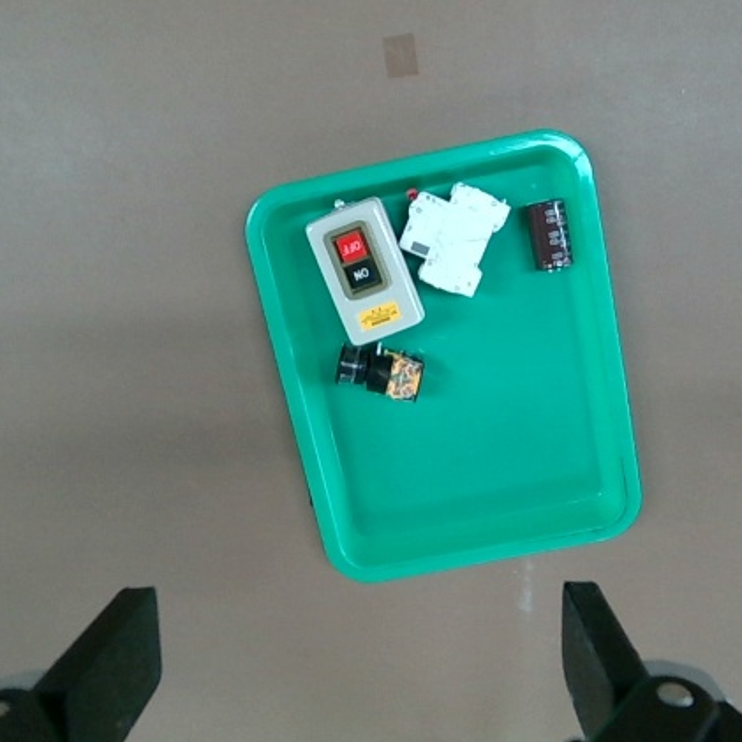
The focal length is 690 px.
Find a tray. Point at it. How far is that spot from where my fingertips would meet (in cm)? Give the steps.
Where the fingertips would meet: pixel (364, 597), depth ≈ 16.4 cm
Tray: pixel (510, 462), depth ≈ 57.6 cm
Ahead = object depth − fingertip depth = 57.6 − 16.4 = 41.2 cm
Right of the fingertips ≈ 9.7 cm
Down from the fingertips ≈ 4.2 cm
Total distance = √(ahead² + right² + down²) = √(41.2² + 9.7² + 4.2²) = 42.5 cm
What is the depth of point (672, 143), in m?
0.521
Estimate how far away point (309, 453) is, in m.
0.550
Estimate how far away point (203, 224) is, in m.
0.539
